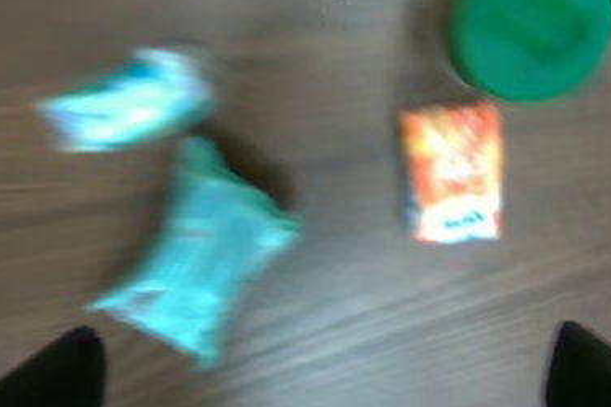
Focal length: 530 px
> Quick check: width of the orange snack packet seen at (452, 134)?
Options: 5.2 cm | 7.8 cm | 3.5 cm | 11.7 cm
5.2 cm
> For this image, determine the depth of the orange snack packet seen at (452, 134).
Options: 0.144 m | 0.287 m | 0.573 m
0.287 m
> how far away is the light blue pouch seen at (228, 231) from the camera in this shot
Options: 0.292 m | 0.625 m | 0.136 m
0.292 m
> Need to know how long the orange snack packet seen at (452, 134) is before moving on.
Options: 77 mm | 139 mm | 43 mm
77 mm
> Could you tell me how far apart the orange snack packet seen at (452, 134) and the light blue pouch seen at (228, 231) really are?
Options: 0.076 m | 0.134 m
0.134 m
